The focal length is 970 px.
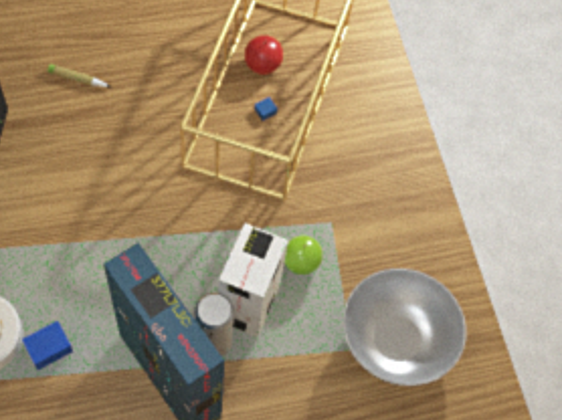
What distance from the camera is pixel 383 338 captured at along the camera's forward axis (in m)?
1.46

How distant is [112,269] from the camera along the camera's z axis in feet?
3.92

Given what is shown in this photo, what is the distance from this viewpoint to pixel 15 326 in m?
1.40

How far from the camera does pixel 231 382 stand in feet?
4.66

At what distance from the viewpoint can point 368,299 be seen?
1.47 meters

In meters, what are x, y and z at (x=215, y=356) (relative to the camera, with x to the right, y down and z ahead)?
(-0.078, 0.174, 1.155)

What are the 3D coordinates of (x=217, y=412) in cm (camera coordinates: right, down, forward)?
(-8.8, 28.0, 134.5)

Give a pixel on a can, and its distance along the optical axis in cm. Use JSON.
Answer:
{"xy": [217, 320], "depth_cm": 131.8}

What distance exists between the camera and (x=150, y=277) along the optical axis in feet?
3.92

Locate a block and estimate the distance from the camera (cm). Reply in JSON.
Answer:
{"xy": [47, 346], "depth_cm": 139.1}

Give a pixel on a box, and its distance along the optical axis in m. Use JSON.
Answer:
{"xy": [253, 277], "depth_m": 1.316}

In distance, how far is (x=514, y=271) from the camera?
7.638 feet

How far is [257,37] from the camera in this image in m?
1.63
